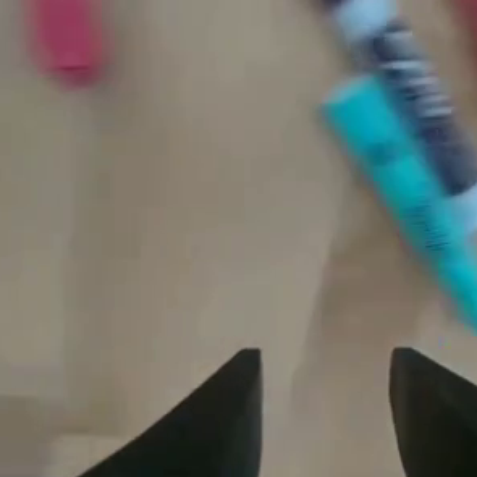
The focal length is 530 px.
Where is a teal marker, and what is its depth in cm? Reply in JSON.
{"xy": [364, 122], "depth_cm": 17.0}
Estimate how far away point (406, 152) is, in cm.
17.4
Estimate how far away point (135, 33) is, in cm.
16.1
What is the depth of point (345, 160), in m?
0.190
